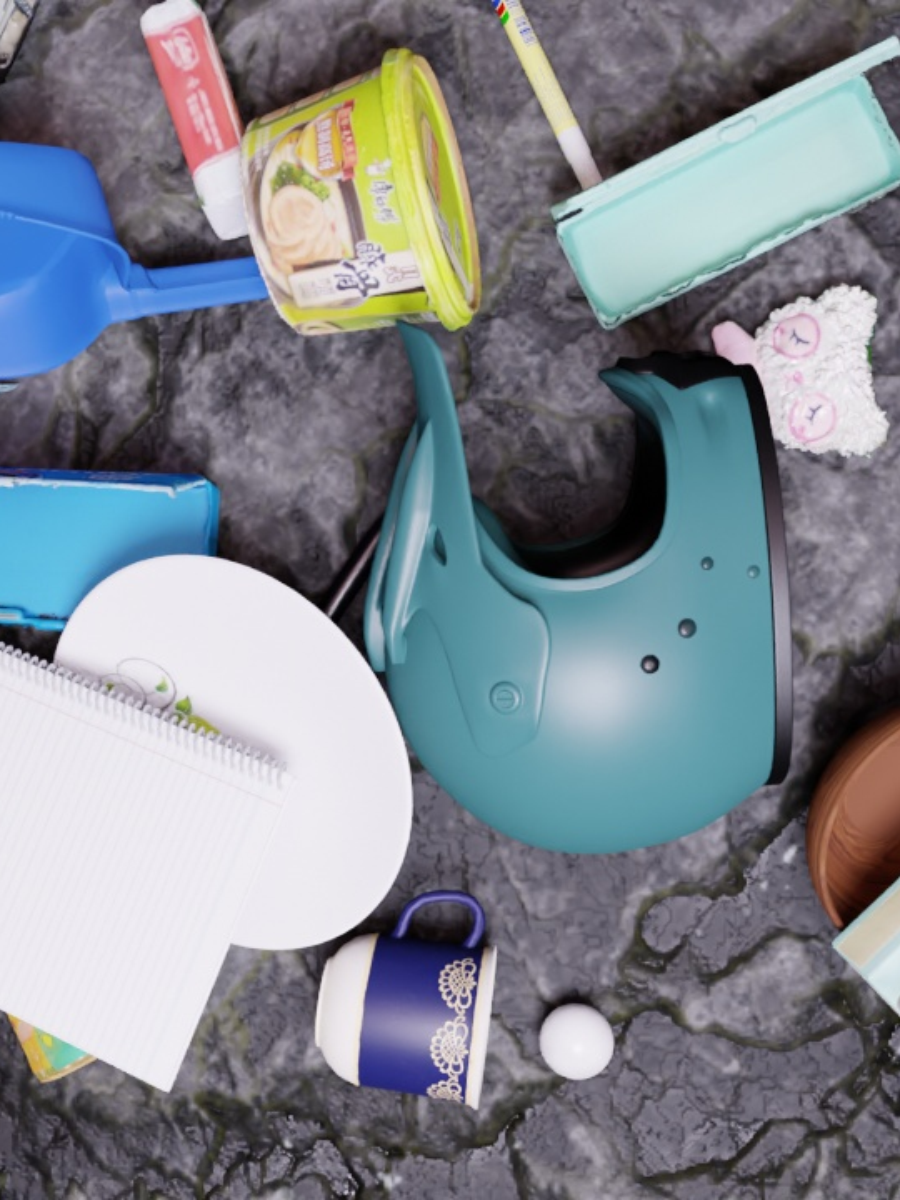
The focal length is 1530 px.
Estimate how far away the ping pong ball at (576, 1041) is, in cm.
84.0
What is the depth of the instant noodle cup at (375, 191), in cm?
81.3
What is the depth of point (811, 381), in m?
0.81
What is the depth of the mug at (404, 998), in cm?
83.0
